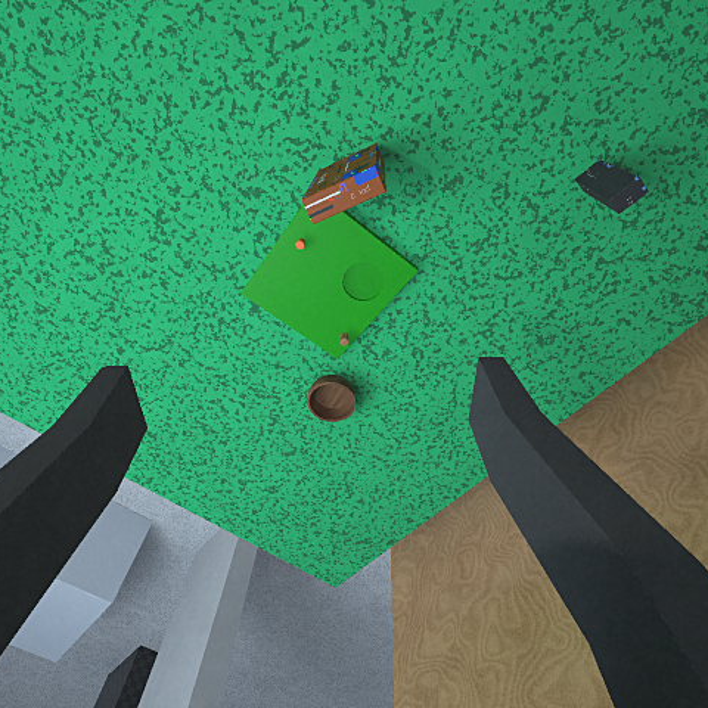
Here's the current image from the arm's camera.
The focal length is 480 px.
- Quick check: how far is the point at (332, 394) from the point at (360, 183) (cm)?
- 31.9 centimetres
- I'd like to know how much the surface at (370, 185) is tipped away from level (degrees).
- 0 deg
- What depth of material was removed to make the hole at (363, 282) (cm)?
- 0.4 centimetres
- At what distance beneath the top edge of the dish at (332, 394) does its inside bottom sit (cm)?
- 2.1 centimetres
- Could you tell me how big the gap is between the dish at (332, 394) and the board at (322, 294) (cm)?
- 2.5 centimetres
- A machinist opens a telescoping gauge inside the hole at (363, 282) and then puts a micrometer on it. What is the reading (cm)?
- 4.7 centimetres
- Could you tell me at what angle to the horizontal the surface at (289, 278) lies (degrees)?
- 0 deg
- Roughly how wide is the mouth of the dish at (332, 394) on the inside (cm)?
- 5.7 centimetres
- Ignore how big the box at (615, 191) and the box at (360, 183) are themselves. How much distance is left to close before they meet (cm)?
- 19.2 centimetres
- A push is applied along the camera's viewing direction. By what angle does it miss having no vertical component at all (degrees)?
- 59 deg
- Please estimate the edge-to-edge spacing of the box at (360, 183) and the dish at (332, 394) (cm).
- 22.6 centimetres
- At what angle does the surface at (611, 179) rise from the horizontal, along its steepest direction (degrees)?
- 90 deg
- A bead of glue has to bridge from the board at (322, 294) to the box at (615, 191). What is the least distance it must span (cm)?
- 17.9 centimetres
